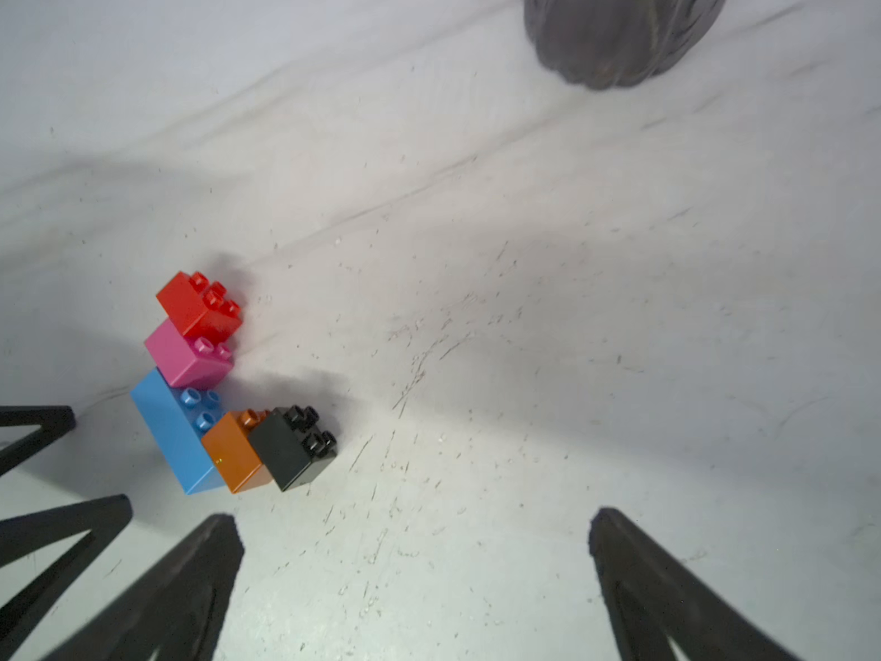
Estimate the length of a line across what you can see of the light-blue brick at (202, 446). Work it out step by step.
Actual size ≈ 5.5 cm
Edge pixels: (168, 385), (223, 485)
Size in the image = √((223 − 168)² + (485 − 385)²) = 114 px
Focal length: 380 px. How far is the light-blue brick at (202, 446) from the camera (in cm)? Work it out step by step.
Depth = focal length × actual size ÷ size in the image = 380 × 5.5 ÷ 114 = 18.3 cm
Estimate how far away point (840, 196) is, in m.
0.186
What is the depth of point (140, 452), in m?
0.226
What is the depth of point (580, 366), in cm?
19.1
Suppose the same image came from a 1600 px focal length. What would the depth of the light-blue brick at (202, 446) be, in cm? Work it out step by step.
Depth = focal length × actual size ÷ size in the image = 1600 × 5.5 ÷ 114 = 77.2 cm
